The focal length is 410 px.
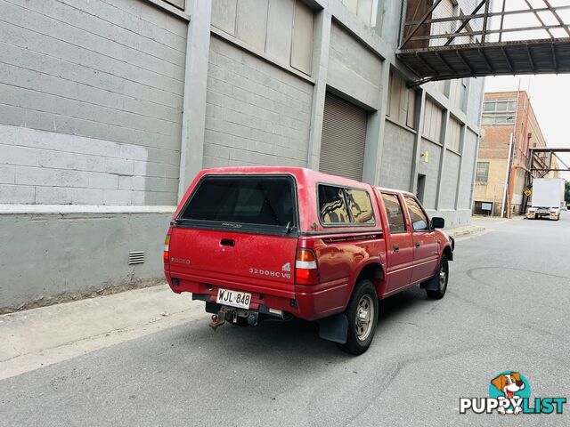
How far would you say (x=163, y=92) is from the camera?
6848 mm

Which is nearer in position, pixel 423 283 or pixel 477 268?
pixel 423 283

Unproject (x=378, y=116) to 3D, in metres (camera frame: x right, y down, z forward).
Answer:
(3.22, -3.34, 14.09)

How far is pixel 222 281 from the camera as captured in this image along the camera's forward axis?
3953mm

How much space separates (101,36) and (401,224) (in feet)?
16.4

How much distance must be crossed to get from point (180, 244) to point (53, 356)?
167 cm

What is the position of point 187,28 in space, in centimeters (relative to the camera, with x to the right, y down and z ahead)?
(-169, -322, 715)

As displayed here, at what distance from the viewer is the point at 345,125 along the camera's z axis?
1290 cm

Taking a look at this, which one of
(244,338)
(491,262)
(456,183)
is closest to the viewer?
(244,338)

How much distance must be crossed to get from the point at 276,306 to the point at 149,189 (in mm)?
3988

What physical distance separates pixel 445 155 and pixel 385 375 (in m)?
19.8

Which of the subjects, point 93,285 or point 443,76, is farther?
point 443,76

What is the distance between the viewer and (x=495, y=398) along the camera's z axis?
358 cm

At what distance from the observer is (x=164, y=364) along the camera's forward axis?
3.98m

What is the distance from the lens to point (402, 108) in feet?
53.4

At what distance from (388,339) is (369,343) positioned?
0.52 m

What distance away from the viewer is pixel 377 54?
13.7 meters

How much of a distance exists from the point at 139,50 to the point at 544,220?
47901 mm

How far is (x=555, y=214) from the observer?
4162cm

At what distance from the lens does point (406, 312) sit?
19.9 feet

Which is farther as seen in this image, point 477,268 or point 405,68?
point 405,68

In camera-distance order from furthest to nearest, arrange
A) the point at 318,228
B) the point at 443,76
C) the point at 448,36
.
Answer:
the point at 443,76 → the point at 448,36 → the point at 318,228

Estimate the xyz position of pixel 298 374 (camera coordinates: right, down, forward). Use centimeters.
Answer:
(13, 150, 385)
